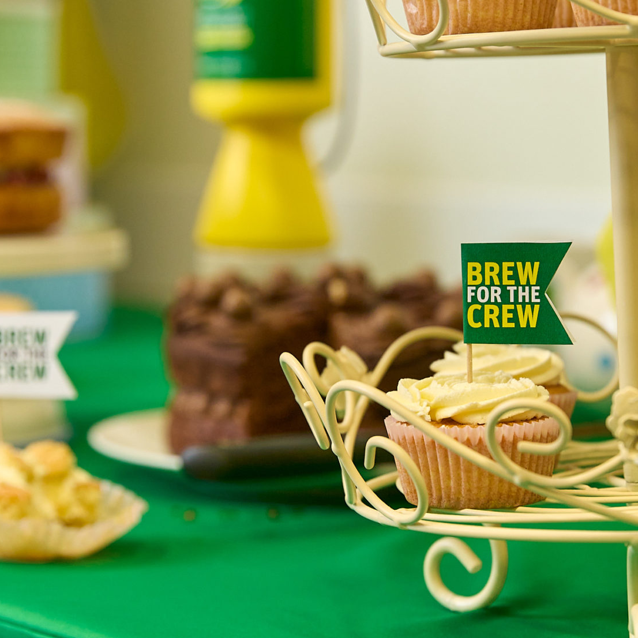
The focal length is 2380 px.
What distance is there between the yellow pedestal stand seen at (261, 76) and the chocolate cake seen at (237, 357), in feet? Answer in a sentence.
It comes to 1.4 feet.
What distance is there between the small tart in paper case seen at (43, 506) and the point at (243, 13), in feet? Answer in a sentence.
It comes to 2.0 feet.
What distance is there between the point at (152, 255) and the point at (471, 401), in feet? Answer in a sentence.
It comes to 3.8 feet.
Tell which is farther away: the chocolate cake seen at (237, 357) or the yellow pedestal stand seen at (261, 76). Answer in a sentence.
My answer is the yellow pedestal stand.
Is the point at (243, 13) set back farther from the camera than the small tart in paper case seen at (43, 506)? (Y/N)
Y
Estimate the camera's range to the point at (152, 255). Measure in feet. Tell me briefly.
6.9 feet from the camera.
